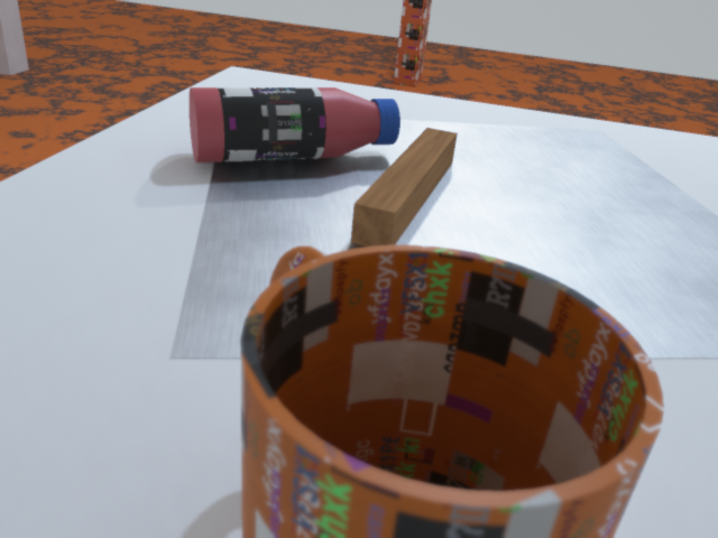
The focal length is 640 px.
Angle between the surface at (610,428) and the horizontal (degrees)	90
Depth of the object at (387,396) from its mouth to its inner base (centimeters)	8
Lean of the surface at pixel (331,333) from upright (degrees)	0
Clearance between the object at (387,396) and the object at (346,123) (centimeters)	21
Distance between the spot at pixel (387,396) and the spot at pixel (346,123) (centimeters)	27
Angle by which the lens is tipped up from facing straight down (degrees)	60
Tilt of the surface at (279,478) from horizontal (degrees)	90
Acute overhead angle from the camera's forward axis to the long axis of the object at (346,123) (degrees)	68
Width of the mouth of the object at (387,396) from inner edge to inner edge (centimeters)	7
